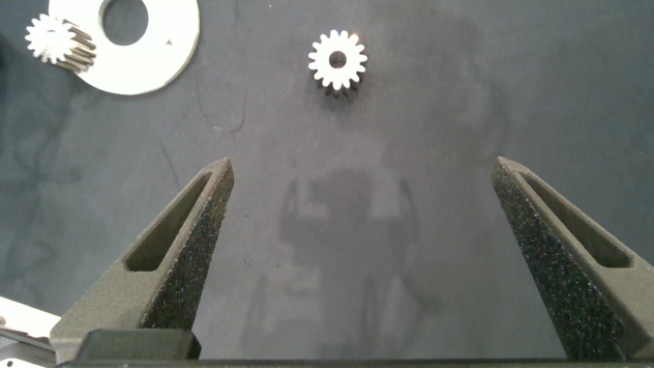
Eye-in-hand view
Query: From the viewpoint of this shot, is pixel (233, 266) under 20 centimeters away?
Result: No.
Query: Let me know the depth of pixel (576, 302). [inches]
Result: 3.2 inches.
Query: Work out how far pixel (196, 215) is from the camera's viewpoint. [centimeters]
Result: 9.6 centimeters.
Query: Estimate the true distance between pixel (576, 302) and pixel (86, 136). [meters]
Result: 0.394 meters.
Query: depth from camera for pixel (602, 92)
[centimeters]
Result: 30.5 centimeters.
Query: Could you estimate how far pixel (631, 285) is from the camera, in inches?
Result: 2.8 inches.
